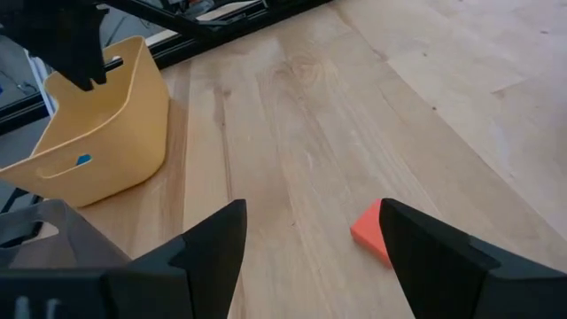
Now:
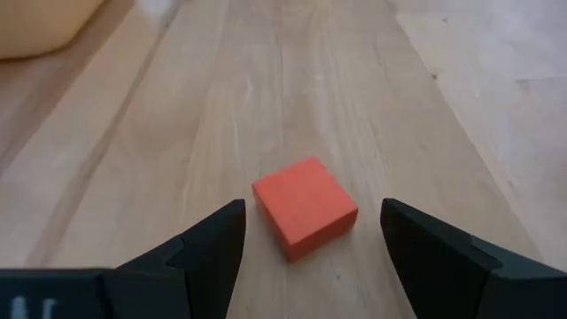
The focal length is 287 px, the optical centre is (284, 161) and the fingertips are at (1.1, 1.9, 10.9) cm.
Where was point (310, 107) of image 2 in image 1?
[358, 159]
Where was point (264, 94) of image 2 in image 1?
[321, 159]
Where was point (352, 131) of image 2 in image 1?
[393, 169]
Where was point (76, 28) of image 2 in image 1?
[164, 148]
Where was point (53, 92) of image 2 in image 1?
[176, 201]
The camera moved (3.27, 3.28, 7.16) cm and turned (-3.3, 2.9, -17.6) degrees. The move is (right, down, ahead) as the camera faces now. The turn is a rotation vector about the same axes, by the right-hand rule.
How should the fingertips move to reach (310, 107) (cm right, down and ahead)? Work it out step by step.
Same point in image 1: (358, 159)
Lens distortion: small
Without the rotation = (358, 159) rotated by (3.3, -2.9, 17.6) degrees = (343, 163)
Parallax in y = 163 - 107 = 56 px
Pixels from centre = 163 - 161 = 2 px
Depth = (focal length · move down - pixels from centre · move ahead) / parallax = (287 · 3.28 - 2 · 7.16) / 56 = (941.36 - 14.32) / 56 = 927.04 / 56 = 16.6 cm
Right of the camera = (x - centre x) · depth / focal length = (310 - 284) · 16.6 / 287 = 1.5 cm
Down from the camera = (y - centre y) · depth / focal length = (107 - 161) · 16.6 / 287 = -3.1 cm
From the fingertips = (right, down, depth) - fingertips = (1.5, -3.1, 16.6) - (1.1, 1.9, 10.9) = (0.4, -5.0, 5.7) cm
Is that point where the fingertips would close? no
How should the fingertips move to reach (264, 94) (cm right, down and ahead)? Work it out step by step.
Same point in image 1: (321, 159)
Lens distortion: small
Without the rotation = (321, 159) rotated by (3.3, -2.9, 17.6) degrees = (308, 152)
Parallax in y = 152 - 94 = 58 px
Pixels from centre = 152 - 161 = -9 px
Depth = (focal length · move down - pixels from centre · move ahead) / parallax = (287 · 3.28 - (-9) · 7.16) / 58 = (941.36 - (-64.44)) / 58 = 1005.8 / 58 = 17.3 cm
Right of the camera = (x - centre x) · depth / focal length = (264 - 284) · 17.3 / 287 = -1.2 cm
Down from the camera = (y - centre y) · depth / focal length = (94 - 161) · 17.3 / 287 = -4.0 cm
From the fingertips = (right, down, depth) - fingertips = (-1.2, -4.0, 17.3) - (1.1, 1.9, 10.9) = (-2.3, -5.9, 6.4) cm
Is that point where the fingertips would close? no
